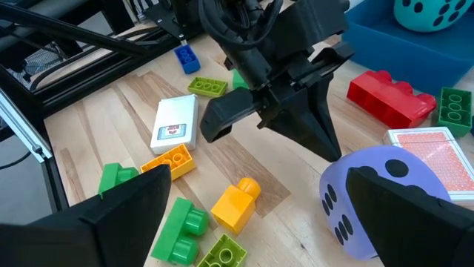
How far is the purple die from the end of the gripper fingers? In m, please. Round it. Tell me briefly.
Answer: I'd put it at 0.15 m.
